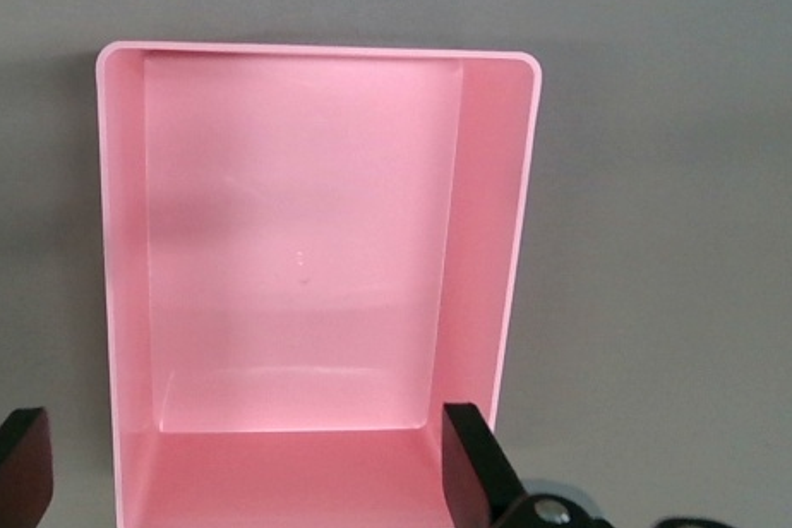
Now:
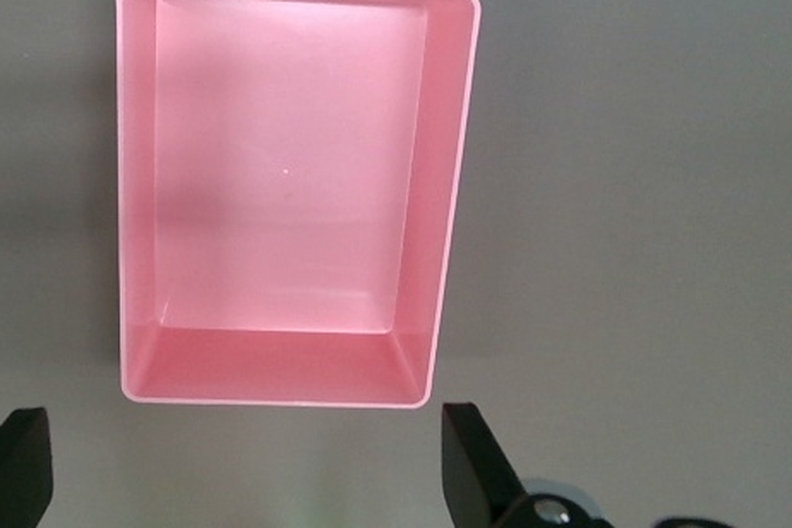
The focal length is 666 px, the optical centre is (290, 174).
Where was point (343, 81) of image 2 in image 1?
[366, 149]
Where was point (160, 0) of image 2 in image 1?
[148, 64]
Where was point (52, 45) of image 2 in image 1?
[21, 118]
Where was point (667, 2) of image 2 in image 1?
[737, 47]
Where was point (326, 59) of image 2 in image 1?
[346, 124]
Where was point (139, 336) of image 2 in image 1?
[136, 448]
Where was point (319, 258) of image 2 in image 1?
[341, 348]
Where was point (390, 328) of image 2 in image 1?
[423, 422]
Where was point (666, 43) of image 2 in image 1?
[735, 93]
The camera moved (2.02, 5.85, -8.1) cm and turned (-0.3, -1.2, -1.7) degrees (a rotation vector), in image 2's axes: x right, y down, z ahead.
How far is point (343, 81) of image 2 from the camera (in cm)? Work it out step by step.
Same point in image 1: (366, 149)
Lens distortion: small
Corrected for the turn = (366, 149) rotated by (0.3, 1.2, 1.7) degrees = (381, 148)
Disparity in y = 148 - 81 = 67 px
Pixels from centre = 148 - 174 = -26 px
Depth = (focal length * move down - pixels from centre * move ahead) / disparity = (666 * 5.85 - (-26) * (-8.1)) / 67 = (3896.1 - 210.6) / 67 = 3685.5 / 67 = 55.0 cm
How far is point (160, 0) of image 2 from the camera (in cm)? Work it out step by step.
Same point in image 1: (148, 64)
Lens distortion: small
Corrected for the turn = (148, 64) rotated by (0.3, 1.2, 1.7) degrees = (166, 57)
Disparity in y = 57 - 0 = 57 px
Pixels from centre = 57 - 174 = -117 px
Depth = (focal length * move down - pixels from centre * move ahead) / disparity = (666 * 5.85 - (-117) * (-8.1)) / 57 = (3896.1 - 947.7) / 57 = 2948.4 / 57 = 51.7 cm
